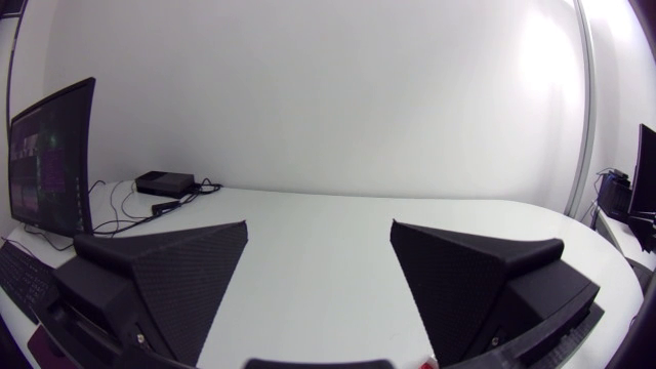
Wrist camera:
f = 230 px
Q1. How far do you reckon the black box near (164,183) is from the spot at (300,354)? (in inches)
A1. The distance is about 28.3 inches.

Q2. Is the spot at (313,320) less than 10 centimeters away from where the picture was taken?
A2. No.

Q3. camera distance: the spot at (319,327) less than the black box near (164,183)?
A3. Yes.

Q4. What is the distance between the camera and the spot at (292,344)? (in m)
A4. It's about 0.268 meters away.

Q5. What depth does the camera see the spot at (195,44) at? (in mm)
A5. About 692 millimeters.

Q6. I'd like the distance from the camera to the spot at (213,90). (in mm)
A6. About 745 millimeters.

